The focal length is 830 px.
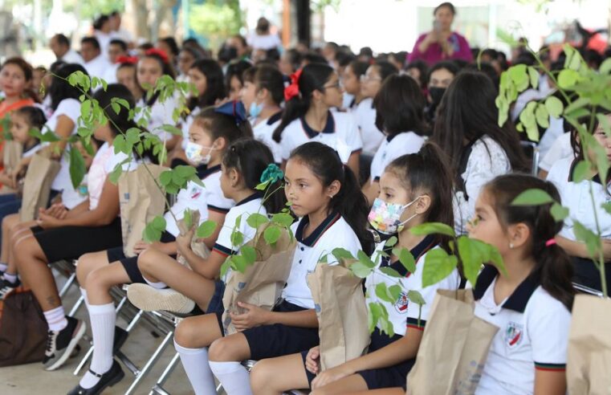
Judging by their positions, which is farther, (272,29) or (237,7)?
(237,7)

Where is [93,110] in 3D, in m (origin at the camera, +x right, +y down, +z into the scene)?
(-0.77, -0.32, 3.00)

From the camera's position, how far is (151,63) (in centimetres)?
602

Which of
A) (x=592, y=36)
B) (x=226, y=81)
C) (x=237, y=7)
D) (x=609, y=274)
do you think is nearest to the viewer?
(x=609, y=274)

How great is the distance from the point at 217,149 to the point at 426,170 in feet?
4.42

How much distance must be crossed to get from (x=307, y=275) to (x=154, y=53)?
4.33m

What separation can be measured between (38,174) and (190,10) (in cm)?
2223

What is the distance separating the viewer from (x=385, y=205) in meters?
2.58

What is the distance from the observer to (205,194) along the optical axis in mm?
3604

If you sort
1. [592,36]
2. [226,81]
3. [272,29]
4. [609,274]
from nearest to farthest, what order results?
1. [609,274]
2. [226,81]
3. [592,36]
4. [272,29]

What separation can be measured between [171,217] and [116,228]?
55 cm

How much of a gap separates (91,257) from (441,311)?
2188 mm

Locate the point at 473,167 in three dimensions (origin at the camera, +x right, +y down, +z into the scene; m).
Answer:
(0.69, -0.12, 3.40)

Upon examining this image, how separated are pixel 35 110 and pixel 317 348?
331cm

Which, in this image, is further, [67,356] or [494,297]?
[67,356]

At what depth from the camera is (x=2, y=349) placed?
3855 mm

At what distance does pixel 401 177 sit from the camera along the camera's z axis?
259 cm

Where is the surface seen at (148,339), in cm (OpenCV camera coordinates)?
(-81, 73, 423)

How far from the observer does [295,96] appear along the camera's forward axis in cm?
461

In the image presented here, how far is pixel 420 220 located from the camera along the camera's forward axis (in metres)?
2.59

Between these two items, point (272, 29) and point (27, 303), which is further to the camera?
point (272, 29)

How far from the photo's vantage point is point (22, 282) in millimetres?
4082

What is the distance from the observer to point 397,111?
409cm
